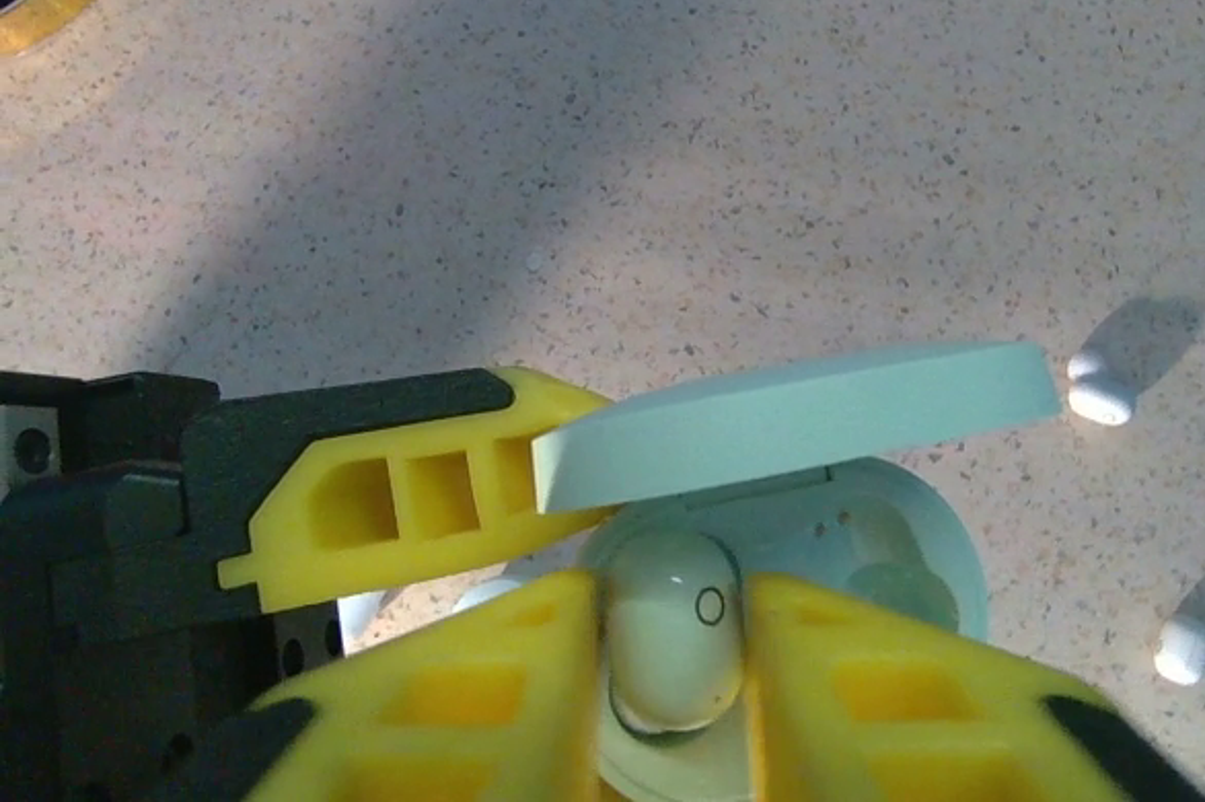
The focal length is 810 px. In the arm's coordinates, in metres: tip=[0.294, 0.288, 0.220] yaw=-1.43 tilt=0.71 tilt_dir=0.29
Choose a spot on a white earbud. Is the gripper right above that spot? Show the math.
White earbud: pixel (669, 628)
Spot straight below the gripper: (674, 613)
Error right in the picture ≈ 0.000 m
Error up in the picture ≈ -0.002 m
Picture right, in the arm's axes = (cos(yaw), sin(yaw)) = (cos(-1.43), sin(-1.43)) = (0.140, -0.990)
Picture up, in the arm's axes = (-sin(yaw), cos(yaw)) = (0.990, 0.140)
Move = error right · picture right + error up · picture up = 0.000 · (0.140, -0.990) + (-0.002) · (0.990, 0.140) = (-0.002, 0.000) m
New position = tip + move = (0.294, 0.288) + (-0.002, 0.000) = (0.292, 0.288) m
Distance to move = √((-0.002)² + 0.000²) = 0.002 m
Lined up (within 0.02 m)? 0.002 < 0.02, so yes
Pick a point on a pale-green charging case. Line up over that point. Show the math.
Pale-green charging case: pixel (916, 535)
Spot straight below the gripper: (674, 613)
Error right in the picture ≈ 0.030 m
Error up in the picture ≈ 0.008 m
Picture right, in the arm's axes = (cos(yaw), sin(yaw)) = (cos(-1.43), sin(-1.43)) = (0.140, -0.990)
Picture up, in the arm's axes = (-sin(yaw), cos(yaw)) = (0.990, 0.140)
Move = error right · picture right + error up · picture up = 0.030 · (0.140, -0.990) + 0.008 · (0.990, 0.140) = (0.012, -0.029) m
New position = tip + move = (0.294, 0.288) + (0.012, -0.029) = (0.306, 0.259) m
Distance to move = √(0.012² + (-0.029)²) = 0.031 m
Lined up already (within 0.02 m)? 0.031 ≥ 0.02, so no
